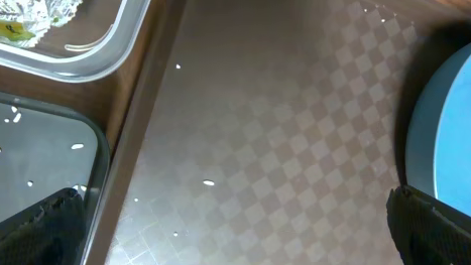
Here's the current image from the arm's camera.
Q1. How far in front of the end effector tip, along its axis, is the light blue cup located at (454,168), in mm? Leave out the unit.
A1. 139

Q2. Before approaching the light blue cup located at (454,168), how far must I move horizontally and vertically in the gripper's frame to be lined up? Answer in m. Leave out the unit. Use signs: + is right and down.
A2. (+0.181, +0.102)

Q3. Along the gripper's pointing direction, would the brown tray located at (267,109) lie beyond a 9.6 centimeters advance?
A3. Yes.

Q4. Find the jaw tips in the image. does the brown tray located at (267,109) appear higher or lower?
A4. Higher.

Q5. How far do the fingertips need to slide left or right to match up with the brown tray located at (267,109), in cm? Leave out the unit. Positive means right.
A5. +2.4

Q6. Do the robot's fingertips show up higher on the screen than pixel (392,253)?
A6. Yes.

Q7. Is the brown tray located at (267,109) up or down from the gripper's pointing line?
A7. down

